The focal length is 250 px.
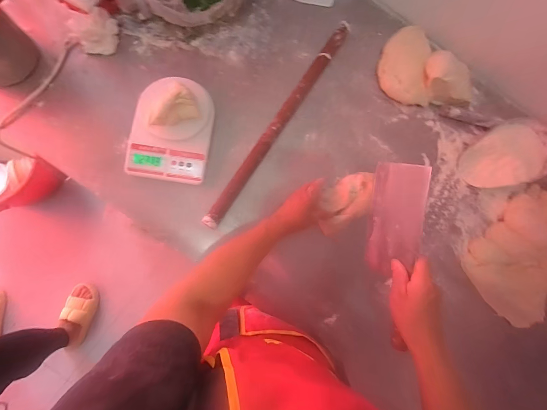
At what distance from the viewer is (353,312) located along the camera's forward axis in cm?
53.4

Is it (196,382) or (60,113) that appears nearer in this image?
(196,382)

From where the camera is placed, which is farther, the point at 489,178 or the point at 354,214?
the point at 489,178

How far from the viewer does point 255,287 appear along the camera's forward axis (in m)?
0.506

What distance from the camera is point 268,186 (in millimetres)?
550

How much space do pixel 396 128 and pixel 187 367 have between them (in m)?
0.627

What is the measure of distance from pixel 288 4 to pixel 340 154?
0.389 metres

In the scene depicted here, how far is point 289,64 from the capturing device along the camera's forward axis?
22.98 inches

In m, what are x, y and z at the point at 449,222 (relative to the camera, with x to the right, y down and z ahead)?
(0.412, 0.041, 0.595)

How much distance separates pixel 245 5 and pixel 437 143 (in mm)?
563

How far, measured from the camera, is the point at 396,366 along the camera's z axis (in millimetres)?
479

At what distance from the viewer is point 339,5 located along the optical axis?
2.032ft

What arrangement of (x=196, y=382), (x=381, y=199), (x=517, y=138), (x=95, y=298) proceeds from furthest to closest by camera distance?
(x=95, y=298) → (x=517, y=138) → (x=381, y=199) → (x=196, y=382)

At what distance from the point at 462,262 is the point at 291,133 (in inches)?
19.26

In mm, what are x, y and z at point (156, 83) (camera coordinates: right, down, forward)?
(-236, -244, 510)

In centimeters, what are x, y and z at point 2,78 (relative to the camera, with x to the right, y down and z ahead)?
(-54.0, -25.2, 50.6)

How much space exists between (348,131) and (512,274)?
48.5 cm

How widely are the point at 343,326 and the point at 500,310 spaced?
1.206 feet

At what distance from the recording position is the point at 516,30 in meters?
0.900

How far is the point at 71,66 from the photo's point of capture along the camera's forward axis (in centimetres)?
53.5

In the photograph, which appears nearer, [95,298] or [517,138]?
[517,138]

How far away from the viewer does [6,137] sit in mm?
506

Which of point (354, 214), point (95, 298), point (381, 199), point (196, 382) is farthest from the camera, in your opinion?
point (95, 298)
